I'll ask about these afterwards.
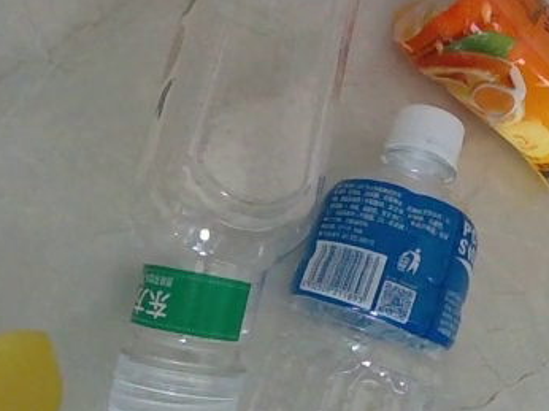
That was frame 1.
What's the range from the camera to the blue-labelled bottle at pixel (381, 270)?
8 inches
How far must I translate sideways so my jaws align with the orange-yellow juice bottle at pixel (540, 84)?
right: 3 inches
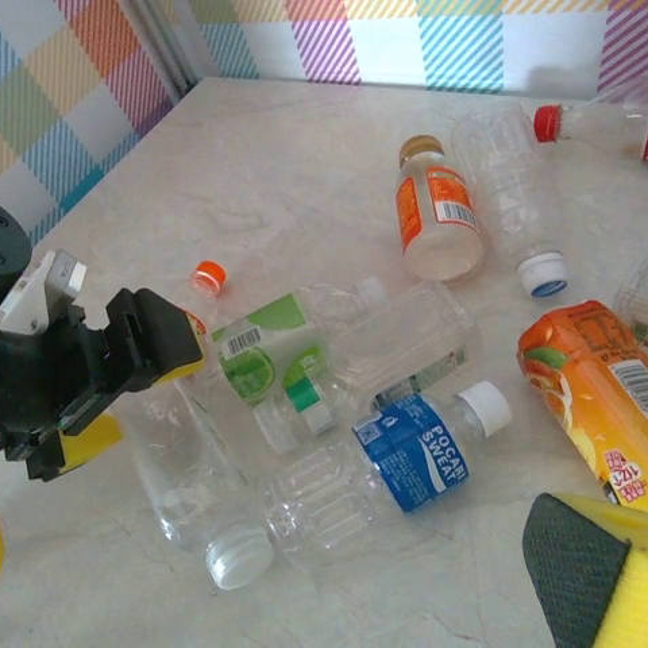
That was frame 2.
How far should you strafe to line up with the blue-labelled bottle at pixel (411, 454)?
right: 3 inches
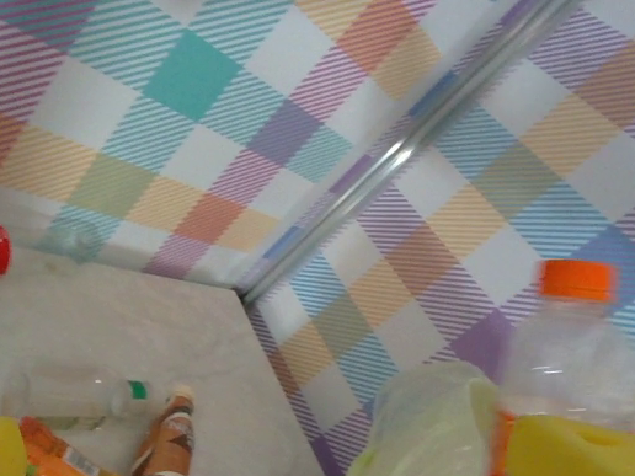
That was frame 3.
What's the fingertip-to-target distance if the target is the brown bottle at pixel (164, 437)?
17 inches
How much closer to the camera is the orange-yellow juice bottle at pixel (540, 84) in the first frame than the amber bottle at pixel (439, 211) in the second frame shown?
5 inches
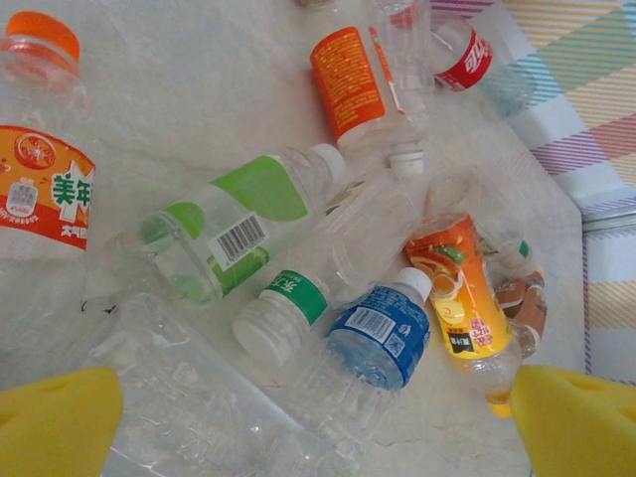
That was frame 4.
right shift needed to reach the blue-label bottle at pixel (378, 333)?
yes
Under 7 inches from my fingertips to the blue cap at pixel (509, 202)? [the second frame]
no
